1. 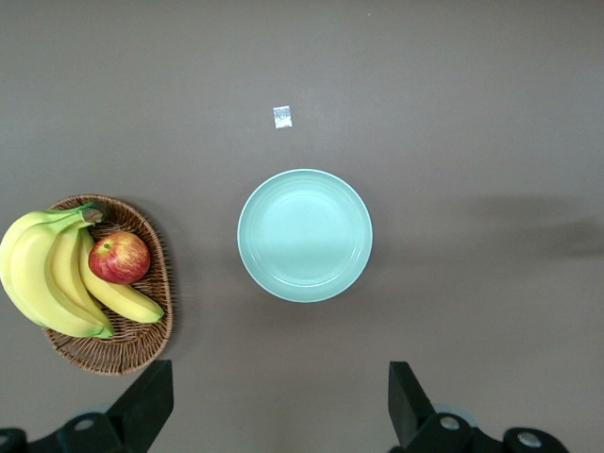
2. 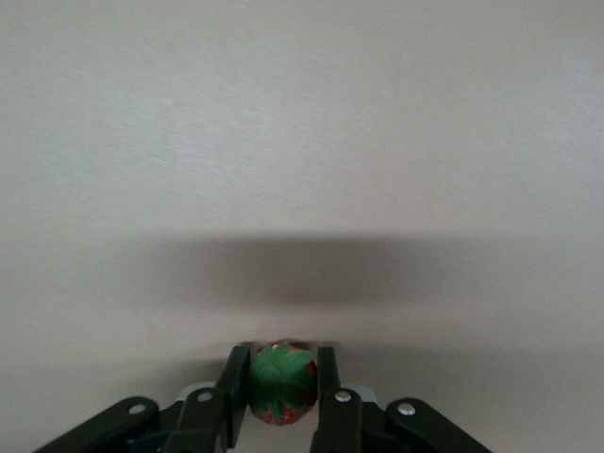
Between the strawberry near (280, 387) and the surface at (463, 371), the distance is 0.09 meters.
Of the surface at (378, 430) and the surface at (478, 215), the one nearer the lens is the surface at (378, 430).
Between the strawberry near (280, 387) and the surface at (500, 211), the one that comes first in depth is the strawberry near (280, 387).
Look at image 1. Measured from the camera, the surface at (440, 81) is 0.52 meters away.
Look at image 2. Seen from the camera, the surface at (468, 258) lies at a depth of 0.16 meters.
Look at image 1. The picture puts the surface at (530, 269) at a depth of 0.56 meters.
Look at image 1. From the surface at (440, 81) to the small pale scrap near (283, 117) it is 0.23 meters.
